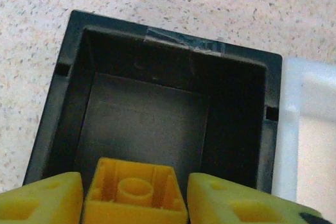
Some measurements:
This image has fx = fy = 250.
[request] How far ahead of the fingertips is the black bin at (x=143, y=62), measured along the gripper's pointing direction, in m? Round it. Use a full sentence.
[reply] Along where the gripper points, the separation between its tips and the black bin at (x=143, y=62) is 0.09 meters.
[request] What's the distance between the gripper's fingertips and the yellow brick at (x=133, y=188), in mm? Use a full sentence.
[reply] The gap between the jaw tips and the yellow brick at (x=133, y=188) is about 6 millimeters.
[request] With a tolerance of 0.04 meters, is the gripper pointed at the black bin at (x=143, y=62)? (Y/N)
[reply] Y
